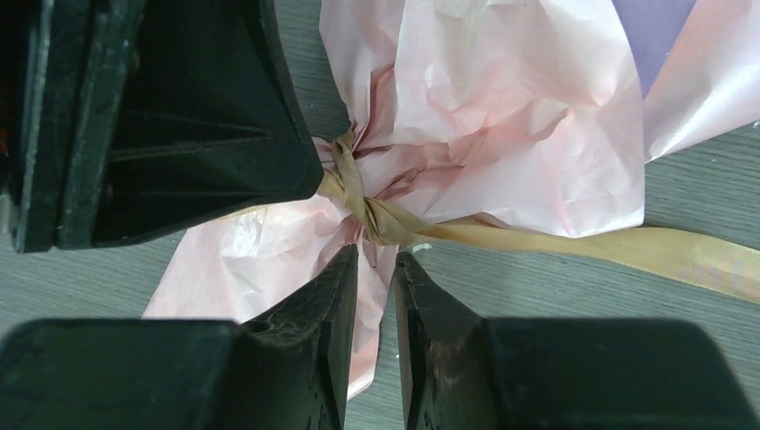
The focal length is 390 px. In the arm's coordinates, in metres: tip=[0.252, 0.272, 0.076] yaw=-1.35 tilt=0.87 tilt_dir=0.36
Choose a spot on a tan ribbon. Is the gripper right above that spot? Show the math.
Tan ribbon: pixel (695, 259)
Where the gripper would land: (382, 253)
Offset right in the picture: about 0.148 m
Offset up in the picture: about -0.004 m
Picture right, in the arm's axes = (cos(yaw), sin(yaw)) = (cos(-1.35), sin(-1.35)) = (0.219, -0.976)
Picture up, in the arm's axes = (-sin(yaw), cos(yaw)) = (0.976, 0.219)
Move = offset right * picture right + offset up * picture up = 0.148 * (0.219, -0.976) + (-0.004) * (0.976, 0.219) = (0.029, -0.145) m
Goal = tip + move = (0.252, 0.272) + (0.029, -0.145) = (0.281, 0.127) m
Length of the move = sqrt(0.029^2 + (-0.145)^2) = 0.148 m
Lined up (within 0.02 m)? 0.148 >= 0.02, so no
